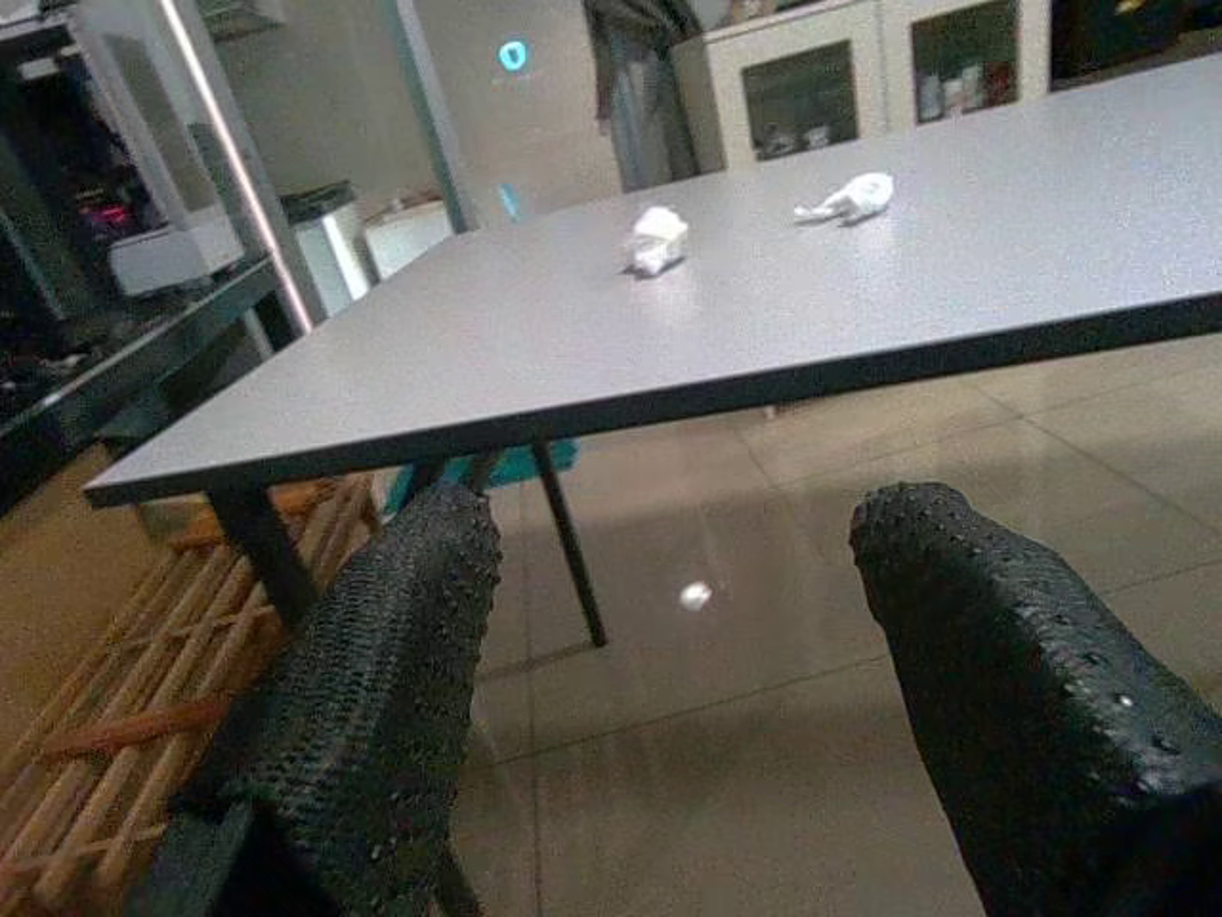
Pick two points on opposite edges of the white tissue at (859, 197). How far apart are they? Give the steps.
Actual span: about 6.5 cm
Edges: (814, 220), (893, 182)
Span in pixels = sqrt((893 - 814)^2 + (220 - 182)^2) = 88 px
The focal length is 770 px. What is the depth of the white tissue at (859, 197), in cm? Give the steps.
Depth = focal length * actual span / span in pixels = 770 * 6.5 / 88 = 56.9 cm
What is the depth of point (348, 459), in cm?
42.2
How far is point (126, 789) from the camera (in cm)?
61.9
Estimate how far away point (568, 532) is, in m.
1.210
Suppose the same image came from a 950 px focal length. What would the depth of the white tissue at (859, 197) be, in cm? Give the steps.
Depth = focal length * actual span / span in pixels = 950 * 6.5 / 88 = 70.2 cm
